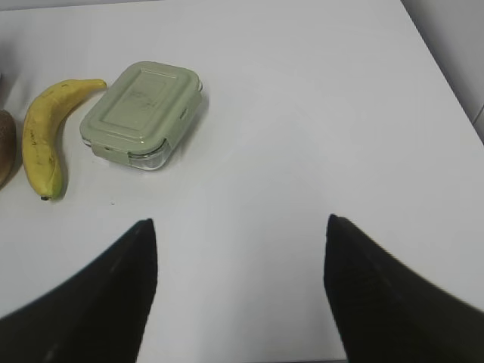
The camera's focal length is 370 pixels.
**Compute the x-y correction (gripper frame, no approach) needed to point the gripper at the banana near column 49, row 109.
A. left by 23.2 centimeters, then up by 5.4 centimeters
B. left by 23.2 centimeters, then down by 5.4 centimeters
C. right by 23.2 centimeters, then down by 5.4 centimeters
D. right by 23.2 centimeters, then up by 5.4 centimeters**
B. left by 23.2 centimeters, then down by 5.4 centimeters

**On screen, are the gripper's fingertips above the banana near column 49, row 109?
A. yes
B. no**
B. no

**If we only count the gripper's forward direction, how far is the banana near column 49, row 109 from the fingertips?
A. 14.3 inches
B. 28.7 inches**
A. 14.3 inches

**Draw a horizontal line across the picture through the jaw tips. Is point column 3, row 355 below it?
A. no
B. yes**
B. yes

